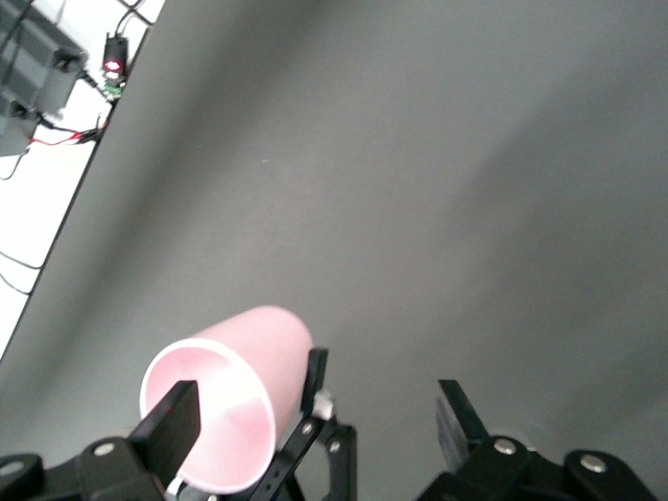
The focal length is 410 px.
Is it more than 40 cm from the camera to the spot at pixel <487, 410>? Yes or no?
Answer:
yes
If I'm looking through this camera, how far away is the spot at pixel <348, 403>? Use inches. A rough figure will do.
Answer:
28 in
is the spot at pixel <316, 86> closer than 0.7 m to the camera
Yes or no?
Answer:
yes
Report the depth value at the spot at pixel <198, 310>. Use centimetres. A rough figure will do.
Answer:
71 cm
